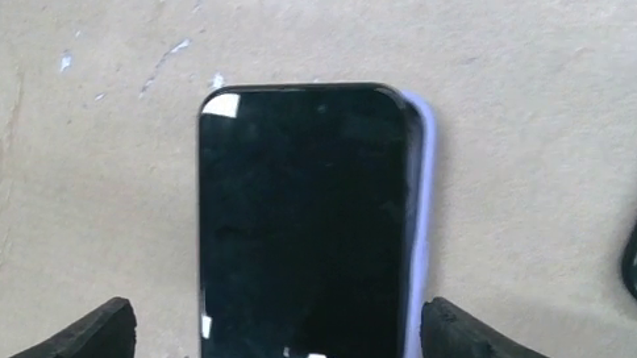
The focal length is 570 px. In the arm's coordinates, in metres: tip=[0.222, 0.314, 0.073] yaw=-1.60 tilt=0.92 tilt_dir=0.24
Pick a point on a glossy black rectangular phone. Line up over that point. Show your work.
Glossy black rectangular phone: at (302, 308)
Where the gripper would land: (328, 292)
Offset right in the picture ≈ -0.010 m
Offset up in the picture ≈ -0.005 m
Picture right, in the arm's axes = (cos(yaw), sin(yaw)) = (cos(-1.60), sin(-1.60)) = (-0.029, -1.000)
Picture up, in the arm's axes = (-sin(yaw), cos(yaw)) = (1.000, -0.029)
Move = offset right × picture right + offset up × picture up = -0.010 × (-0.029, -1.000) + (-0.005) × (1.000, -0.029) = (-0.005, 0.010) m
Goal = tip + move = (0.222, 0.314) + (-0.005, 0.010) = (0.217, 0.324) m
Distance to move = √((-0.005)² + 0.010²) = 0.011 m
Lined up to begin with (within 0.02 m)? 0.011 < 0.02, so yes
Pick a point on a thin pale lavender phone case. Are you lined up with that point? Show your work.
Thin pale lavender phone case: at (424, 230)
Where the gripper would land: (328, 292)
Offset right in the picture ≈ 0.031 m
Offset up in the picture ≈ 0.021 m
Picture right, in the arm's axes = (cos(yaw), sin(yaw)) = (cos(-1.60), sin(-1.60)) = (-0.029, -1.000)
Picture up, in the arm's axes = (-sin(yaw), cos(yaw)) = (1.000, -0.029)
Move = offset right × picture right + offset up × picture up = 0.031 × (-0.029, -1.000) + 0.021 × (1.000, -0.029) = (0.020, -0.032) m
Goal = tip + move = (0.222, 0.314) + (0.020, -0.032) = (0.242, 0.282) m
Distance to move = √(0.020² + (-0.032)²) = 0.038 m
Lined up (within 0.02 m)? 0.038 ≥ 0.02, so no
